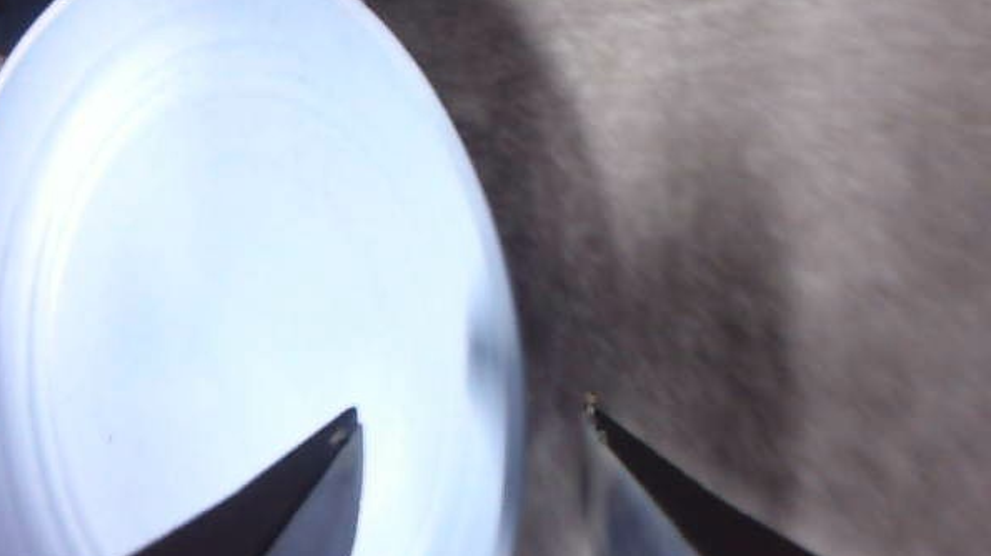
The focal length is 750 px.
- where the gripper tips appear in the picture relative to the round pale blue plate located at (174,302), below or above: below
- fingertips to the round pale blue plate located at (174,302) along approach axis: 8.0 centimeters
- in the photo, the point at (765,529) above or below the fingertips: below
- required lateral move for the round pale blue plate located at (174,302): left
